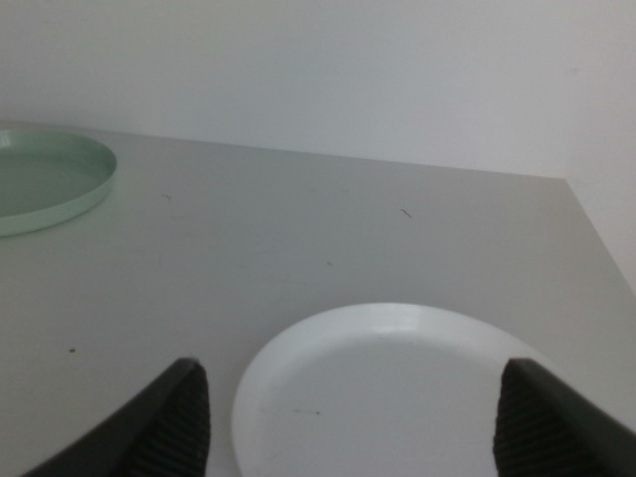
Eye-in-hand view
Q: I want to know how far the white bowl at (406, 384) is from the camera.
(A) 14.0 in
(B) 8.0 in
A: A
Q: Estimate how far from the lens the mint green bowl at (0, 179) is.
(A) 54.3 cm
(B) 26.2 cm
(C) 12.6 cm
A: A
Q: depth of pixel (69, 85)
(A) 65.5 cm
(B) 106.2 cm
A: A
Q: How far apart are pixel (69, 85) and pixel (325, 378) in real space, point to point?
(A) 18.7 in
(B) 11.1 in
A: A
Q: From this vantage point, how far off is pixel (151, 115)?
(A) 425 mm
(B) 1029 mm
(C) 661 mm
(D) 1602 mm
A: C
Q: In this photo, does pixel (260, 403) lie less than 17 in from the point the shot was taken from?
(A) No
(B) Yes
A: B
